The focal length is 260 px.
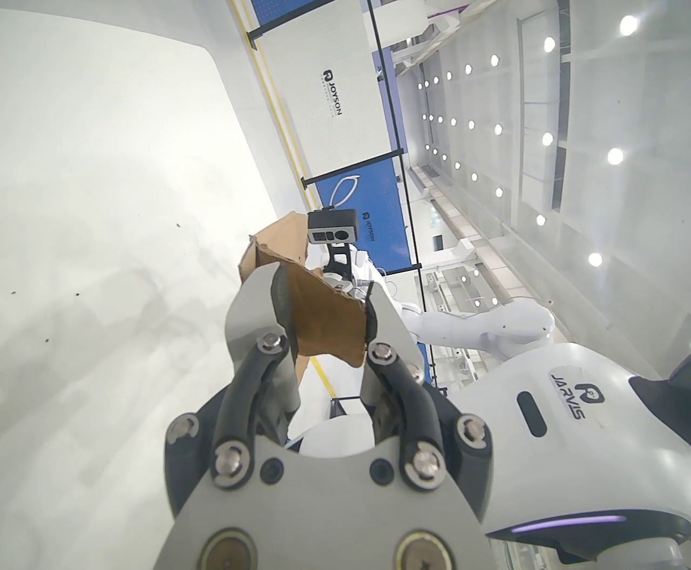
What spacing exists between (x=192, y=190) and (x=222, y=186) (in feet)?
0.30

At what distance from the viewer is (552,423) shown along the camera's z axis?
326 millimetres

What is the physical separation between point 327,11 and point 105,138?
2928 millimetres

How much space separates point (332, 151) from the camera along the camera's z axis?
279.8 cm

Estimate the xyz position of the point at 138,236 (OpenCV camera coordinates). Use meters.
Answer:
(-0.231, -0.064, 0.302)

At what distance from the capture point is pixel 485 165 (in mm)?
5994

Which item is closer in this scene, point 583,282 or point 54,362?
point 54,362

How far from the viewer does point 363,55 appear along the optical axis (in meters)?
2.26

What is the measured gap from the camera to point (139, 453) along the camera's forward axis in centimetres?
25.5

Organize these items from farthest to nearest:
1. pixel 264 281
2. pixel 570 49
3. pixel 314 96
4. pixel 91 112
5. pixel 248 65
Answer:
pixel 570 49 > pixel 314 96 > pixel 248 65 > pixel 91 112 > pixel 264 281

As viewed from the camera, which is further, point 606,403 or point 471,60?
point 471,60

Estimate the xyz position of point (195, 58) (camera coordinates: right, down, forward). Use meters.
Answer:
(-0.258, -0.444, 0.464)

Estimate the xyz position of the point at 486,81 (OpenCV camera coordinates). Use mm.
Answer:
(3340, -4442, 5191)

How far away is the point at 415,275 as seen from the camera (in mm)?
3626

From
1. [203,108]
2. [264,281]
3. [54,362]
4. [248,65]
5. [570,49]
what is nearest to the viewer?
[264,281]

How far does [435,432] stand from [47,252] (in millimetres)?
318

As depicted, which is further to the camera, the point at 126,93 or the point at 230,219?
the point at 230,219

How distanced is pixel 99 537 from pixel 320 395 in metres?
2.33

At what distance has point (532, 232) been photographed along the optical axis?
524.8 centimetres

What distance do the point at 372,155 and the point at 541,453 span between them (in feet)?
9.72

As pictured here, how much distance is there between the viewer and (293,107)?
260.3 centimetres

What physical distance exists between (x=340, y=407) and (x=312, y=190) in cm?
250.0

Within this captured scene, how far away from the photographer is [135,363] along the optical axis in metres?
0.27
